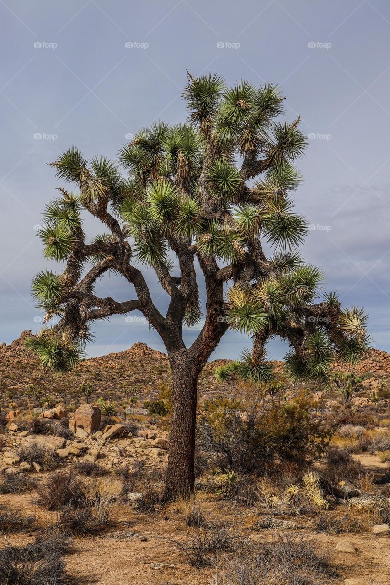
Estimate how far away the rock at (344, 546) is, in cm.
631.2
